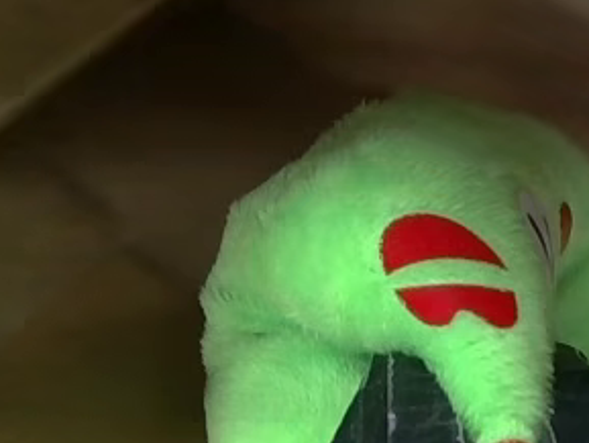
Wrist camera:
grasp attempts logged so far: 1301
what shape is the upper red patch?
roughly a half oval
depth from camera for the bright green plush toy seen at (437, 270)
7.8 cm
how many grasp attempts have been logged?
1301 grasp attempts have been logged so far.
Camera-to-spot at pixel (243, 429) range?
10.0 cm
Estimate the distance from the camera to the spot at pixel (280, 380).
9.6 cm
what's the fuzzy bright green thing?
a plush toy
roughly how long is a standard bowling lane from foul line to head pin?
It's about 18.3 m, or 60 feet, from the foul line to the head pin.
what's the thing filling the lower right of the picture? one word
plush
Is the spot at pixel (286, 199) at a shallower depth than the spot at pixel (518, 270)?
No
